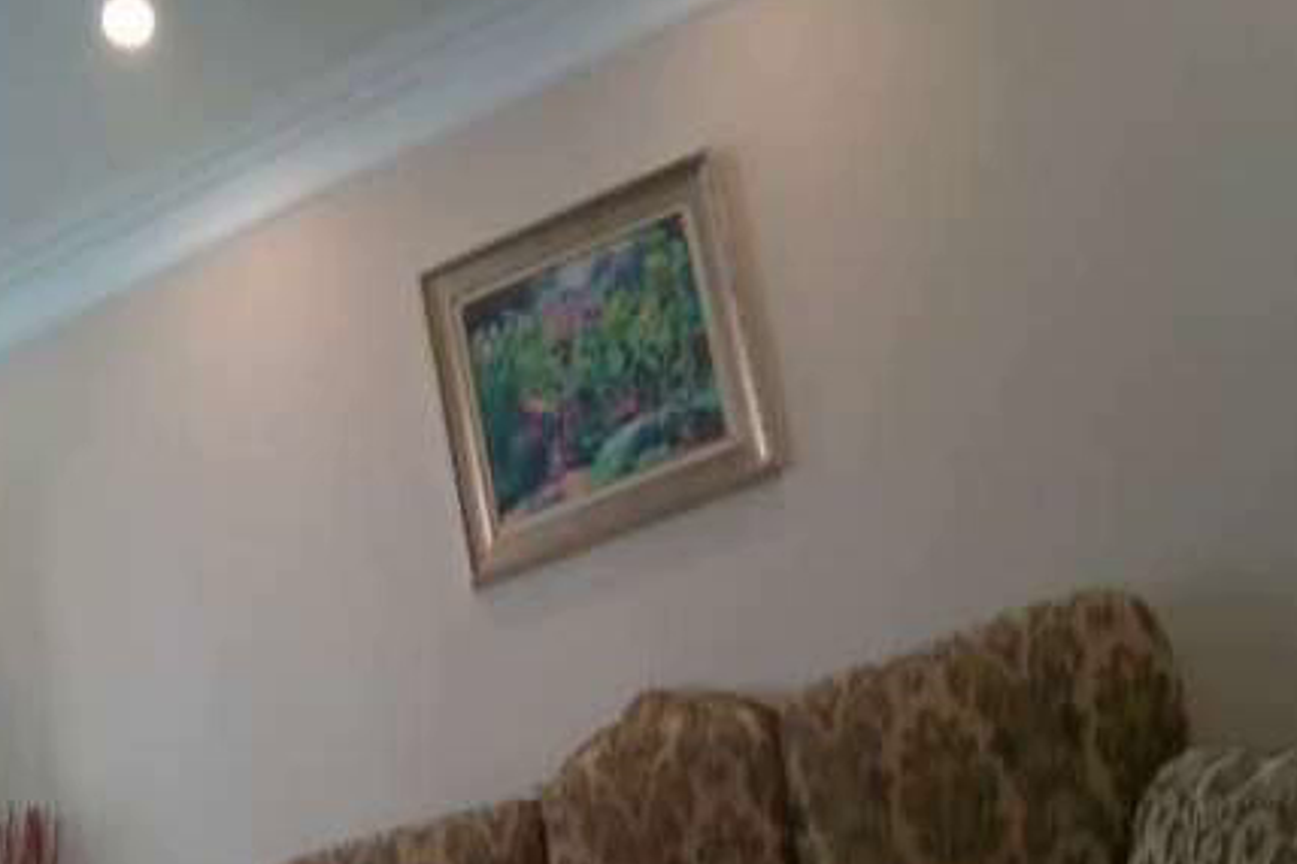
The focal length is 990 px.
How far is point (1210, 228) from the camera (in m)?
2.211
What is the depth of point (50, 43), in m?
2.339
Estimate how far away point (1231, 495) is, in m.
2.145
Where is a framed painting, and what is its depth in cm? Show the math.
Pixel: (604, 368)
Edges: (446, 422), (753, 309)
Size in pixels = sqrt((753 - 446)^2 + (422 - 309)^2) = 327 px
Real size ≈ 80.5 cm
Depth = focal length * real size / size in pixels = 990 * 80.5 / 327 = 243.7 cm
